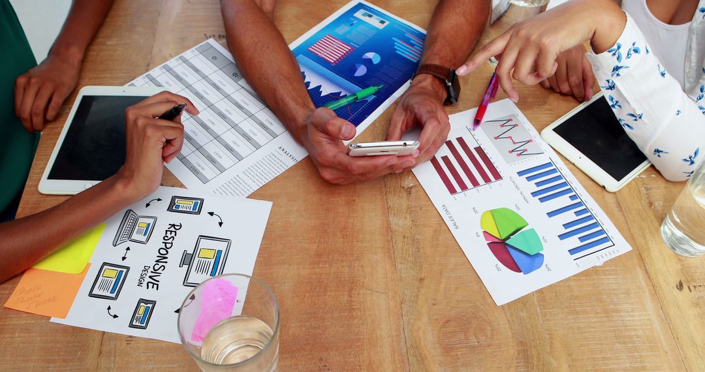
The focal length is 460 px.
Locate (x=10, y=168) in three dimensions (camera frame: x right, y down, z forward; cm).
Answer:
(-73, -4, 98)

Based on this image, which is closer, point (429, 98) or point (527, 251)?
point (527, 251)

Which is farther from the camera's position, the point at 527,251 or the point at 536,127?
the point at 536,127

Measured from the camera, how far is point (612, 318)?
0.67 metres

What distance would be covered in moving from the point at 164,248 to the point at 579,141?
75cm

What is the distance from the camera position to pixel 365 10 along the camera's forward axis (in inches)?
42.6

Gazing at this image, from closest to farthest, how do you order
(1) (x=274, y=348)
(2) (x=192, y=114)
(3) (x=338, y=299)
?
(1) (x=274, y=348) < (3) (x=338, y=299) < (2) (x=192, y=114)

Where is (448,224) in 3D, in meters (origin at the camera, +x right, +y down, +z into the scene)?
(0.16, 0.06, 0.75)

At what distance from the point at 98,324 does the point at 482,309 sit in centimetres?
54

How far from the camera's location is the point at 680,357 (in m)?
0.63

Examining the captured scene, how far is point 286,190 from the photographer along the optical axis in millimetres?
790

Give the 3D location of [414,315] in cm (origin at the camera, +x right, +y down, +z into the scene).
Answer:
(9, 19, 66)

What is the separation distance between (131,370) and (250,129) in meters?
0.46

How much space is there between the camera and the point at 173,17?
1.05 m

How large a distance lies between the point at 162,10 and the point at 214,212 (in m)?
0.59

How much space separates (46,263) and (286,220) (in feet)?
1.21

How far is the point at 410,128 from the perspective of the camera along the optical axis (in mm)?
874

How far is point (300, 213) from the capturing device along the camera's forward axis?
0.76m

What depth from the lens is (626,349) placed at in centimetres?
64

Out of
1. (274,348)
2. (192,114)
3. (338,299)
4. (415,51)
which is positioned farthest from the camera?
(415,51)

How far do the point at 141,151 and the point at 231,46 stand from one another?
0.35m

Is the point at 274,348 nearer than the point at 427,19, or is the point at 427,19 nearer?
the point at 274,348

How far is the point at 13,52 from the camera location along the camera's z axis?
102 cm
